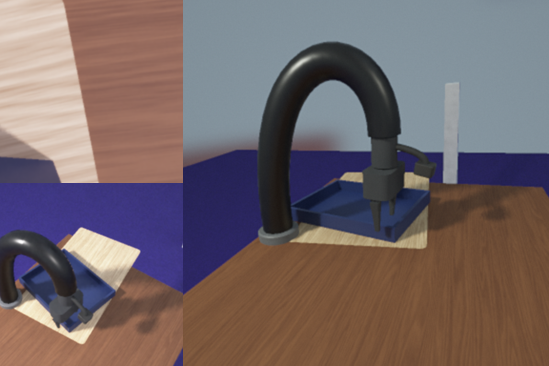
Camera-to-point at <11, 133> range? [centimetres] Tell me briefly.

About 15.0 cm from the camera.

How distant is the point at <86, 11> from the point at <11, 133>? [centimetres] Tell me briefly.

Somewhere around 4.9 cm.

need distance the point at <83, 41> to the point at <153, 18>
[centimetres] Tell me briefly.

I get 2.5 cm.

